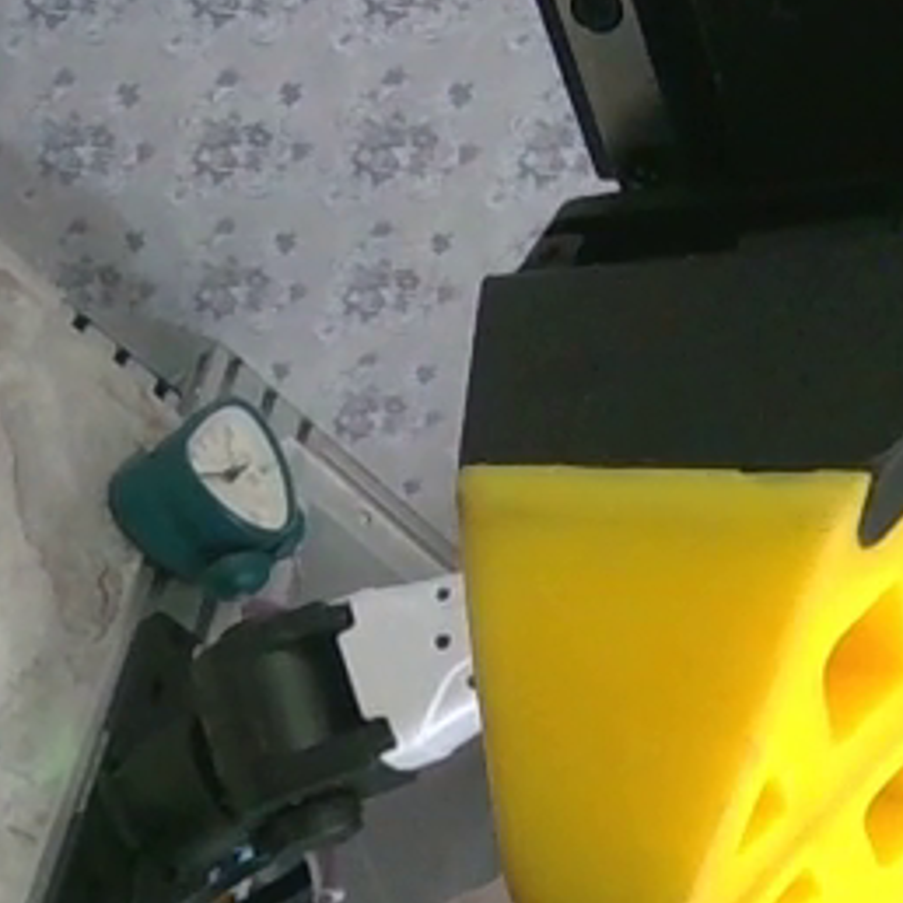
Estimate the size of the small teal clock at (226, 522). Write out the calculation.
Actual size ≈ 8.6 cm
Opposite edges: (167, 437), (265, 578)
Apparent size = √((265 - 167)² + (578 - 437)²) = 172 px
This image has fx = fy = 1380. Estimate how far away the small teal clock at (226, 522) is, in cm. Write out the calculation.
Distance from the camera = focal length × actual size / apparent size = 1380 × 8.6 / 172 = 69.0 cm
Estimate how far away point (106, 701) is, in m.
0.629
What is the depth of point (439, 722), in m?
0.500
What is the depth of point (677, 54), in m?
0.146
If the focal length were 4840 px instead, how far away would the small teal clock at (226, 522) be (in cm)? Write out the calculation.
Distance from the camera = focal length × actual size / apparent size = 4840 × 8.6 / 172 = 242.0 cm
